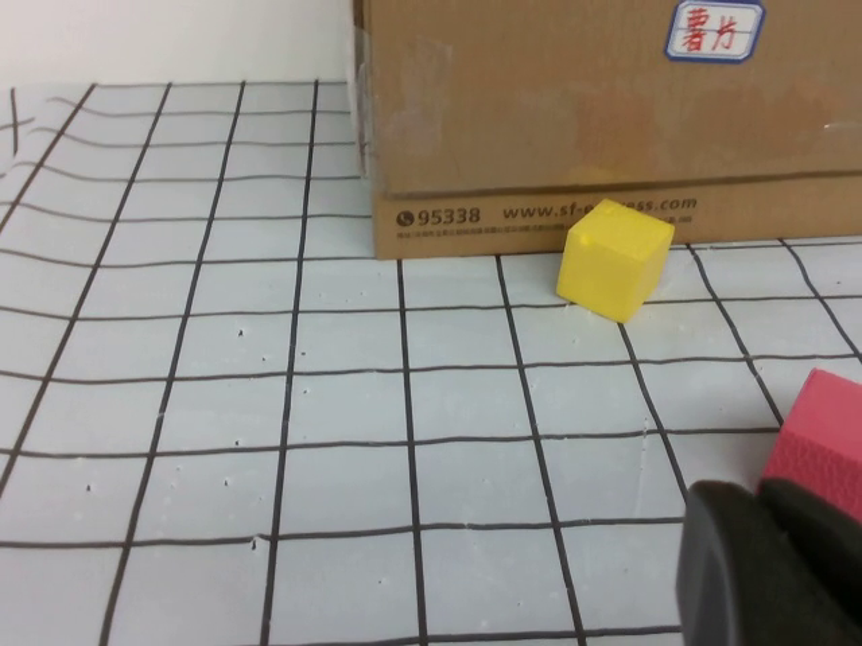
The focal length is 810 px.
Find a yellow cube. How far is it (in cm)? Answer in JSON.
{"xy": [616, 260], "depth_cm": 35.1}
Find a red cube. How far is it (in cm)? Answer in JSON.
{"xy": [822, 436], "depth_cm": 27.1}
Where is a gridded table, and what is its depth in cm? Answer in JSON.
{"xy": [338, 405], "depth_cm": 32.8}
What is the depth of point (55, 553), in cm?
27.5
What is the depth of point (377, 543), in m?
0.279
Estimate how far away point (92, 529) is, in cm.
28.3
